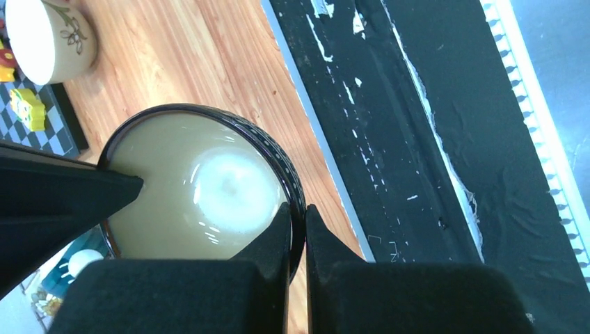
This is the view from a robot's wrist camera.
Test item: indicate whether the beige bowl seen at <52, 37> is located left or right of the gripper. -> Left.
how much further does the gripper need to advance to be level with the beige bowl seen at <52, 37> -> 9.9 inches.
